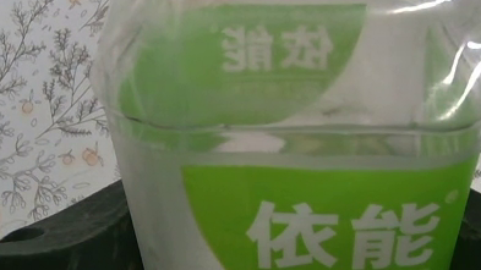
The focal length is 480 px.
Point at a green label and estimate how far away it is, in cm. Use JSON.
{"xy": [340, 252], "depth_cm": 7.1}
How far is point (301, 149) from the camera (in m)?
0.067
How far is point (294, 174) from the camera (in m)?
0.067
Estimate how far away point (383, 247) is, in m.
0.071
